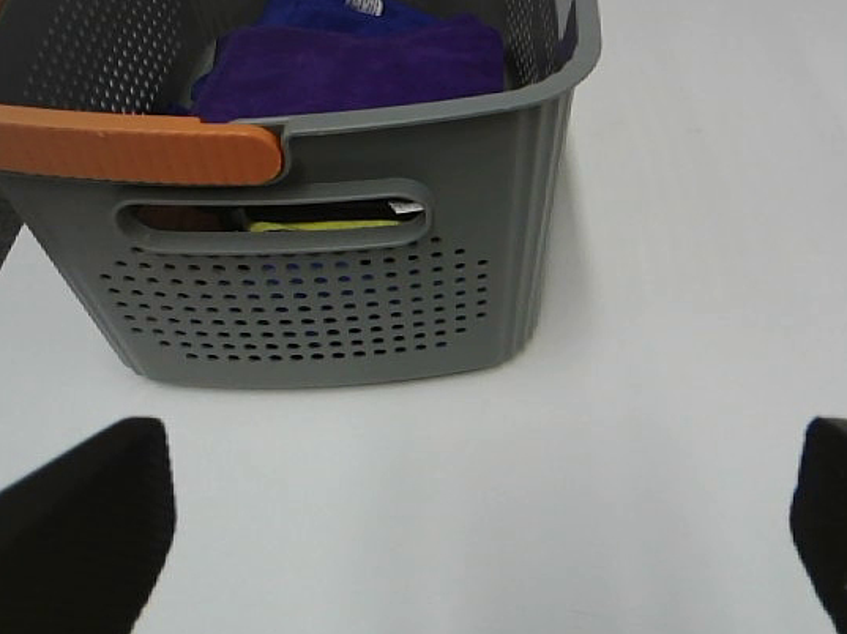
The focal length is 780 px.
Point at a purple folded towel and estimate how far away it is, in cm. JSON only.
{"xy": [357, 63], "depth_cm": 46.3}
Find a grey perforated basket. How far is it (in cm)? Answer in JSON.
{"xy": [335, 261], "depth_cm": 32.4}
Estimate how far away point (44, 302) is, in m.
0.447
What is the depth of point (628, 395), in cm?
40.9
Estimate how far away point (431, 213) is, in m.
0.304
